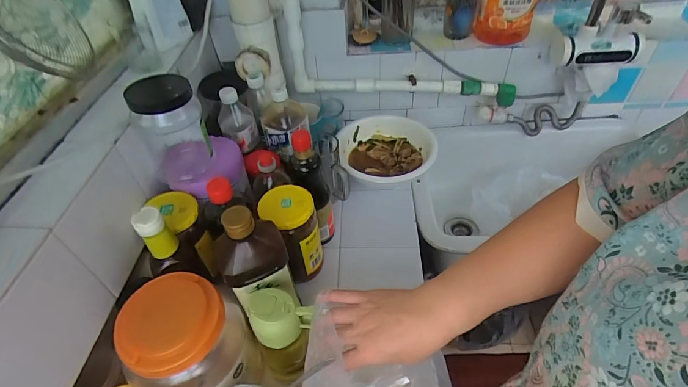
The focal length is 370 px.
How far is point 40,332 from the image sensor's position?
436 millimetres

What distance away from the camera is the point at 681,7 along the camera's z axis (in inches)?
34.15

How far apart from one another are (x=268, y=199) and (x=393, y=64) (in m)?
0.514

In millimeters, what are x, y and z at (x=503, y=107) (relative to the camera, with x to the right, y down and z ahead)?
(392, -211, 916)

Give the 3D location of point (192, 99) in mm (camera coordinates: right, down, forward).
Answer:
(-223, -139, 548)

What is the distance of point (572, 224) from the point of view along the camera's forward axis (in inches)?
13.37

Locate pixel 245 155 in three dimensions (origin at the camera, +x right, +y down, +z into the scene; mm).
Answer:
(-201, -78, 761)

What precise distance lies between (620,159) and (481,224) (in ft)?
2.412

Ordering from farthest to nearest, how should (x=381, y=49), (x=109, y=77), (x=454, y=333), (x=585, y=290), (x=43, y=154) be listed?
(x=381, y=49)
(x=109, y=77)
(x=43, y=154)
(x=454, y=333)
(x=585, y=290)

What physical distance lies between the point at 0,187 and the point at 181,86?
23.8 cm

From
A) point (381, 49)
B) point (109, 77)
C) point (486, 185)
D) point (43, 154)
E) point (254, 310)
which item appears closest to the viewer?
point (254, 310)

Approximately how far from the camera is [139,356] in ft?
1.304

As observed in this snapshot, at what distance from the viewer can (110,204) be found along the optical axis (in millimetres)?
515

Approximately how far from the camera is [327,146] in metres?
0.782

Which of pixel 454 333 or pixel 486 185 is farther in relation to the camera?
pixel 486 185

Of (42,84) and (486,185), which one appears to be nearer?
(42,84)

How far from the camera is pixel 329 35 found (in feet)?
2.707

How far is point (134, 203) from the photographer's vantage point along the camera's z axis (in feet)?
1.825

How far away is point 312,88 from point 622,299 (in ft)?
2.605

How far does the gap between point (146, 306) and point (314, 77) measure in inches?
25.36

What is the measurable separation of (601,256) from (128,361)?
0.456 metres

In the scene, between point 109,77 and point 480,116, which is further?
point 480,116

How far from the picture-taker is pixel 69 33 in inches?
22.45
